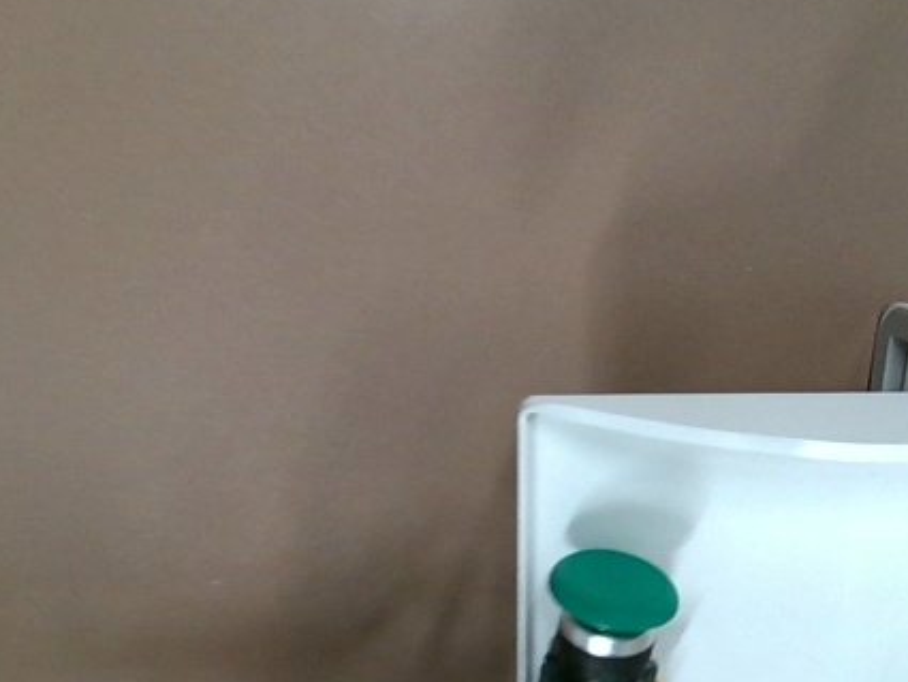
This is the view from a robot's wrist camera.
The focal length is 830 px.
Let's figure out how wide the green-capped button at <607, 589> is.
3.7 centimeters
